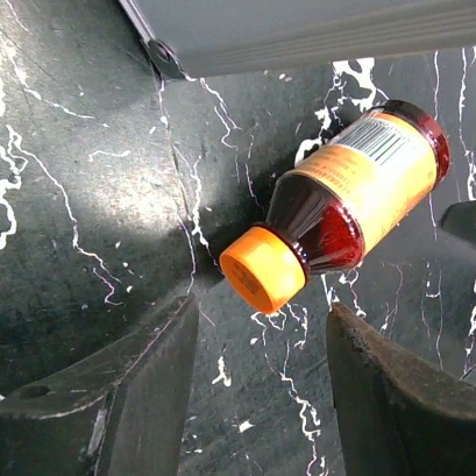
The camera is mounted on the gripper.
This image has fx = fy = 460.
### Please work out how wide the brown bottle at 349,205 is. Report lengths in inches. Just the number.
1.6

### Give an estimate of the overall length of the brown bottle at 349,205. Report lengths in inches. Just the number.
4.0

